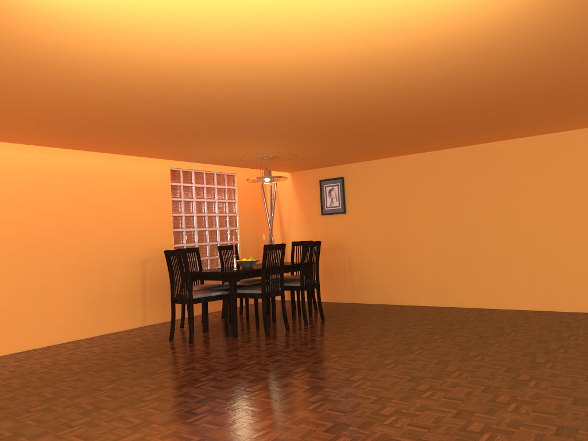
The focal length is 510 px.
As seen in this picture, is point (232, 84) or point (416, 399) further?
point (232, 84)

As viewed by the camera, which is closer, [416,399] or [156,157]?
[416,399]

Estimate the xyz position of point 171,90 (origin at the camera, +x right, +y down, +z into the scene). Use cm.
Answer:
(-69, -73, 285)

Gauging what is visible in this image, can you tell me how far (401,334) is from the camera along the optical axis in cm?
422

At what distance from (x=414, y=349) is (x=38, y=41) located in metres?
2.98

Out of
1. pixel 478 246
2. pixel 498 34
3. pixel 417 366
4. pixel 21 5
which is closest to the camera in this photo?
pixel 21 5

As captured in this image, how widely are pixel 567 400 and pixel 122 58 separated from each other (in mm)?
2644

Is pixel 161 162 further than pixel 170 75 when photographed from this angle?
Yes

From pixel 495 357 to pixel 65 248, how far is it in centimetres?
378

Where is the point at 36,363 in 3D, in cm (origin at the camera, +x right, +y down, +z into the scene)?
(-197, 109, 390)

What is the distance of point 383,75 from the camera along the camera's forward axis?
9.16 ft

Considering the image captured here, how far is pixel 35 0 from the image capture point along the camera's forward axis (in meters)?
1.74

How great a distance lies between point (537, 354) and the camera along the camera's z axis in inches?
131

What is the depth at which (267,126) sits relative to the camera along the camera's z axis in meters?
3.90

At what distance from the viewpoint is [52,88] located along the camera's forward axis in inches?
107

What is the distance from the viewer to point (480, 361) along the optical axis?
10.6 ft

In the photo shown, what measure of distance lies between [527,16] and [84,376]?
3.29 m

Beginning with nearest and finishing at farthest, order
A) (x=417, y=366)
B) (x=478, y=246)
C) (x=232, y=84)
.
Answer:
(x=232, y=84), (x=417, y=366), (x=478, y=246)

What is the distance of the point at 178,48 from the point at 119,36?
260mm

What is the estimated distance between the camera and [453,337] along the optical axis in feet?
13.1

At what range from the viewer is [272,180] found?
545 centimetres

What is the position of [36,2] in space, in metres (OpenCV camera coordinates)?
(-0.89, -0.75, 1.75)

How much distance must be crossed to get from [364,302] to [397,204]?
1269 mm
